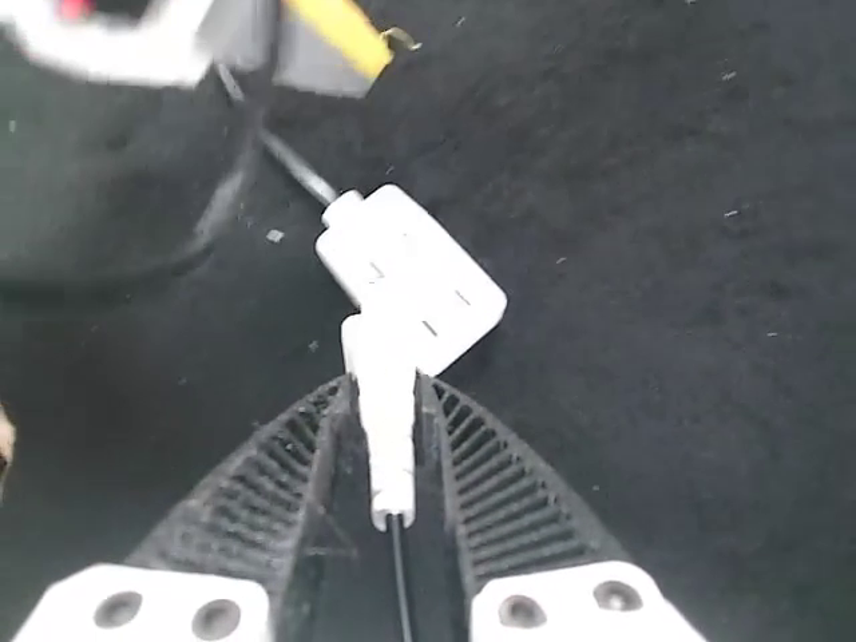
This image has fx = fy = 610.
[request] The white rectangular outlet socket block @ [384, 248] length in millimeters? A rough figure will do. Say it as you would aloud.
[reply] fifty-three millimetres
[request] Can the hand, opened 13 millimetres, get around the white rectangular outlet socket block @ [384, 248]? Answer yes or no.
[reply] no
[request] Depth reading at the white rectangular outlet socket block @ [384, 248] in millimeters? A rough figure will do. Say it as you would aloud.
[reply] one hundred fifty-six millimetres
